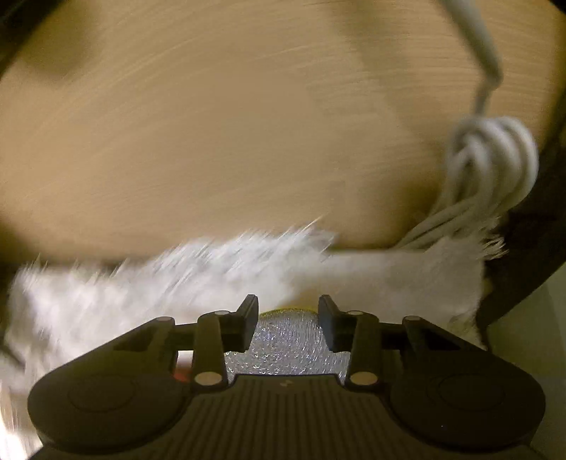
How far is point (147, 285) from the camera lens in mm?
201

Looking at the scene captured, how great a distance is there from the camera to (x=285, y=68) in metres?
0.096

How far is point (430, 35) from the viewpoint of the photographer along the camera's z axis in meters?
0.079

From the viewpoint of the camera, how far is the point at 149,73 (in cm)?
8.9

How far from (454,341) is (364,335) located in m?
0.030

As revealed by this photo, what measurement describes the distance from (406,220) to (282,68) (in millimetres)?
136

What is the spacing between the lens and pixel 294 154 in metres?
0.134

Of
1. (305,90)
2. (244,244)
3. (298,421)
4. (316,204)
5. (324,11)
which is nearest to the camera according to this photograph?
(298,421)

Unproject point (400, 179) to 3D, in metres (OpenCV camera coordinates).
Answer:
(0.066, -0.031, 0.149)

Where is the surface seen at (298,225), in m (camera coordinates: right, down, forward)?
(0.004, -0.003, 0.180)

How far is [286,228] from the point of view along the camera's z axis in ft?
0.596

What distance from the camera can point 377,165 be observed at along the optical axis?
0.141 metres

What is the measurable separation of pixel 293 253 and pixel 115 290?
0.163 metres

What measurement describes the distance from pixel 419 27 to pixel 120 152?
0.162 metres

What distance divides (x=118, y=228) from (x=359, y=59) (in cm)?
19.3

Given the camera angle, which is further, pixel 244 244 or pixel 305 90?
pixel 244 244

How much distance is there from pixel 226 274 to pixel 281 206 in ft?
0.243

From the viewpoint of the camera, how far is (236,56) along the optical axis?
0.090 m

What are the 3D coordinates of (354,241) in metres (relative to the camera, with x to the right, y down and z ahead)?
(0.046, 0.009, 0.194)

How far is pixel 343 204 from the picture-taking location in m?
0.166

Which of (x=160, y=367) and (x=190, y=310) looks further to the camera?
(x=190, y=310)

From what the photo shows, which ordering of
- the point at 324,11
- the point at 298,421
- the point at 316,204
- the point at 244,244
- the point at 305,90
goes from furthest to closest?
1. the point at 244,244
2. the point at 316,204
3. the point at 305,90
4. the point at 324,11
5. the point at 298,421

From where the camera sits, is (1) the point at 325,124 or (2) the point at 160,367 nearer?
(2) the point at 160,367
